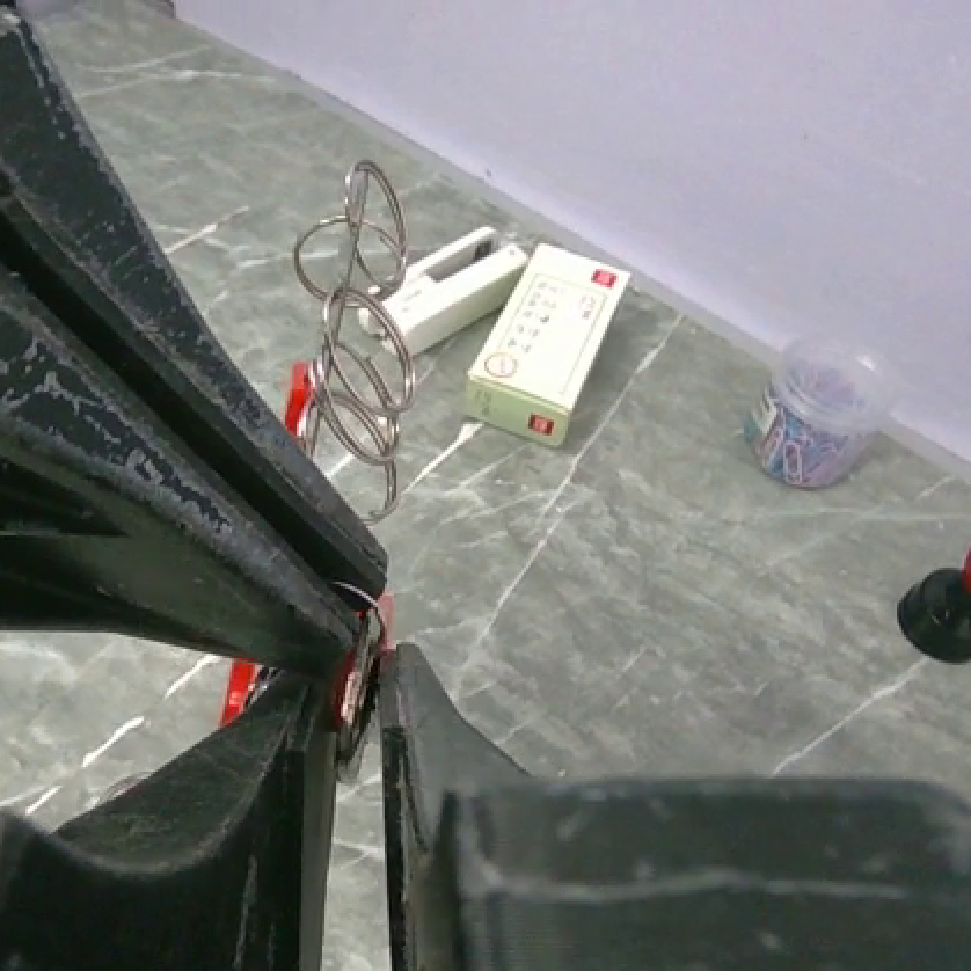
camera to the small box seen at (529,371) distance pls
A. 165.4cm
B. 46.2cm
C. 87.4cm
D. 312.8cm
B
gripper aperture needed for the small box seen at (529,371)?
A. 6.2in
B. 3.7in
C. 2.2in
C
